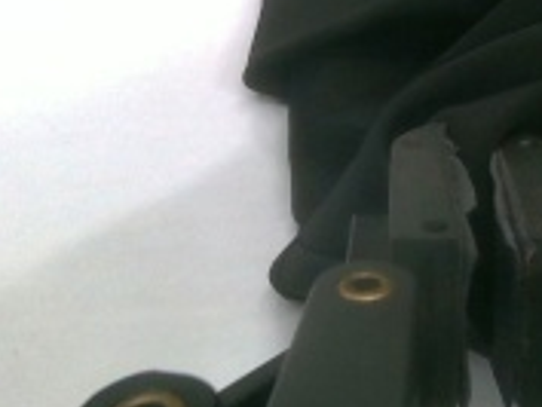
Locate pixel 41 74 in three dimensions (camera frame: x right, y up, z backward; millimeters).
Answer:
(-64, 37, -202)

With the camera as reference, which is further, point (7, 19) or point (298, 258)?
point (7, 19)

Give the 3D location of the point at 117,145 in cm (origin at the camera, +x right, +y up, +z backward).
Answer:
(-4.0, 1.6, -19.1)

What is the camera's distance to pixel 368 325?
67 millimetres

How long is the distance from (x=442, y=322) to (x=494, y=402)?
0.091 meters

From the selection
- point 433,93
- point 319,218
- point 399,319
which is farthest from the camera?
point 319,218

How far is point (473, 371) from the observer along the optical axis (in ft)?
0.529

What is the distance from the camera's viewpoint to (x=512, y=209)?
0.275 feet

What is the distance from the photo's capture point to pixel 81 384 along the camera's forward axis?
0.522 feet

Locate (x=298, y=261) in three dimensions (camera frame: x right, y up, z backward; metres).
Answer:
(0.007, -0.014, -0.162)

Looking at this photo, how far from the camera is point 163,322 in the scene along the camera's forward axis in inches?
6.54

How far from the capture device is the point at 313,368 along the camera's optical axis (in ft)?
0.206

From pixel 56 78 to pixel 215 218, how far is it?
0.065 metres

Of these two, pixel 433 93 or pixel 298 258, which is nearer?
pixel 433 93

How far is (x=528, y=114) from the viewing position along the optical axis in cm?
11.8

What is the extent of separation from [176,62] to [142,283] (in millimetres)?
71

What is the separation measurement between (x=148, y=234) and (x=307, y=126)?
0.165 feet

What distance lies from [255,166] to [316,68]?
0.111 ft

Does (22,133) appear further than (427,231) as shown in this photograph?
Yes

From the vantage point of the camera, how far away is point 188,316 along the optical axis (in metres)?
0.167

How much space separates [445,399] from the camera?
80 mm

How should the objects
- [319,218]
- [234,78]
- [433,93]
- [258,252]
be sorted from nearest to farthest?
[433,93]
[319,218]
[258,252]
[234,78]

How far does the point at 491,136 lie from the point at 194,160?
0.096 meters
